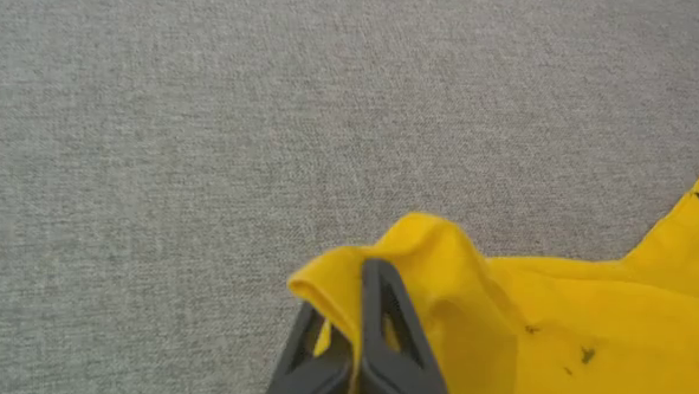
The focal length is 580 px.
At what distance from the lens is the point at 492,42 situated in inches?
9.79

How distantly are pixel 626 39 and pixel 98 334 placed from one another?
10.11 inches

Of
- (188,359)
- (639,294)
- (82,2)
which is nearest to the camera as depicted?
(188,359)

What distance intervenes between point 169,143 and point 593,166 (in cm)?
15.1

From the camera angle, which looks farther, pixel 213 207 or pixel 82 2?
pixel 82 2

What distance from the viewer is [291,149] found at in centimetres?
19.0

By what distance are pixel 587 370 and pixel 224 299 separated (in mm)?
104

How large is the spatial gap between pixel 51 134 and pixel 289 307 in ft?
0.29

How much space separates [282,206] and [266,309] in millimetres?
33

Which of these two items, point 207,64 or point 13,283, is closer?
point 13,283

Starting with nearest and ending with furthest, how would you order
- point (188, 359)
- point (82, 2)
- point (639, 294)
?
point (188, 359) < point (639, 294) < point (82, 2)

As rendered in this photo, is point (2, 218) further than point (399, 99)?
No

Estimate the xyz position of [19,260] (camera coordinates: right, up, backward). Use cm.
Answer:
(-8.5, -1.7, -15.3)

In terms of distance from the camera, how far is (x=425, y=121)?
8.28 inches

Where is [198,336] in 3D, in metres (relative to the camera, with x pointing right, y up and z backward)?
(-0.039, -0.036, -0.152)

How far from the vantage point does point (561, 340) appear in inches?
6.66

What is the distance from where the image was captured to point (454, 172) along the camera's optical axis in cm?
20.0

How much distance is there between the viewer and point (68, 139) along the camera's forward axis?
17.6 cm

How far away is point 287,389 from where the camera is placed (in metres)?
0.07

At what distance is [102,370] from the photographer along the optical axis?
0.471 ft

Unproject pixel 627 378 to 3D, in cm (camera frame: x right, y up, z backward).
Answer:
(8.0, -5.2, -16.4)

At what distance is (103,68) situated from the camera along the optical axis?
0.638 ft

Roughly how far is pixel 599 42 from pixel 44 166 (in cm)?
23.4
